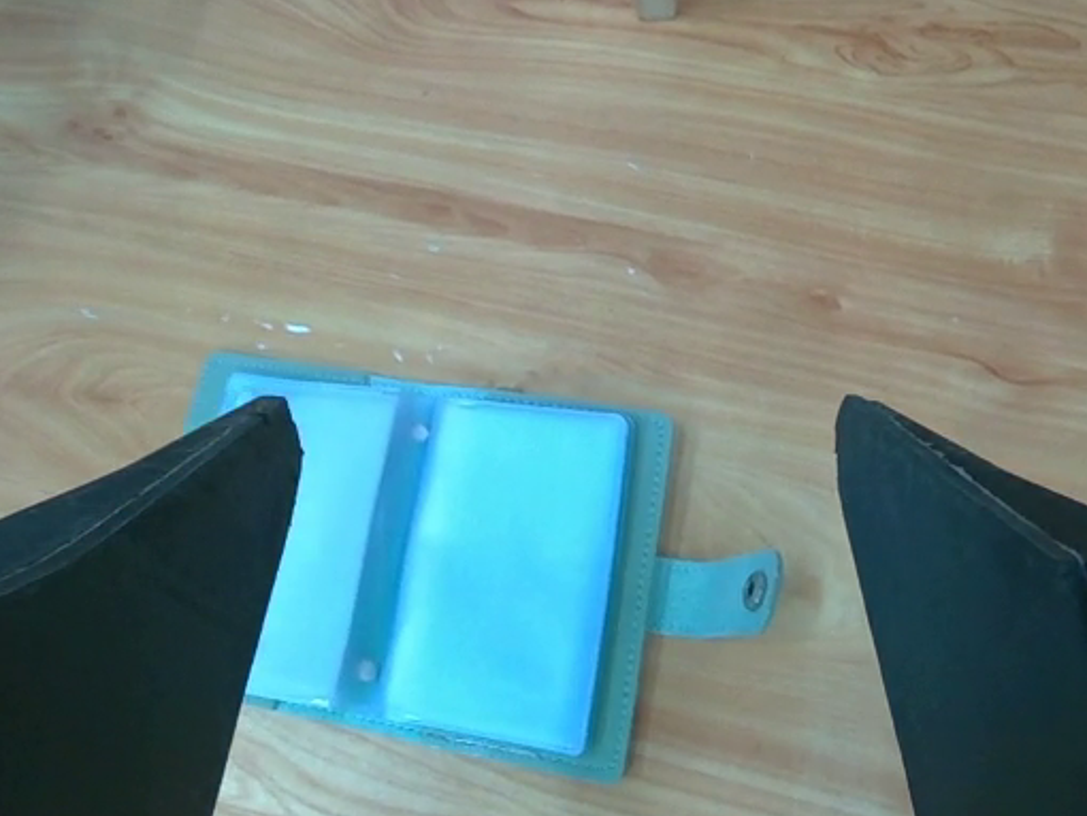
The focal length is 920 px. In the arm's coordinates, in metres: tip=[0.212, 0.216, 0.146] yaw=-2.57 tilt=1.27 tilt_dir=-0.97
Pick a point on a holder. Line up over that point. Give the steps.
Holder: pixel (463, 561)
Where the gripper would land: (604, 545)
Offset right in the image ≈ -0.041 m
Offset up in the image ≈ -0.003 m
Image right, in the arm's axes = (cos(yaw), sin(yaw)) = (cos(-2.57), sin(-2.57)) = (-0.841, -0.541)
Image up, in the arm's axes = (-sin(yaw), cos(yaw)) = (0.541, -0.841)
Move = offset right × image right + offset up × image up = -0.041 × (-0.841, -0.541) + (-0.003) × (0.541, -0.841) = (0.033, 0.025) m
Target = tip + move = (0.212, 0.216) + (0.033, 0.025) = (0.245, 0.241) m
Length of the move = √(0.033² + 0.025²) = 0.041 m
Lined up before the move (within 0.02 m)? 0.041 ≥ 0.02, so no
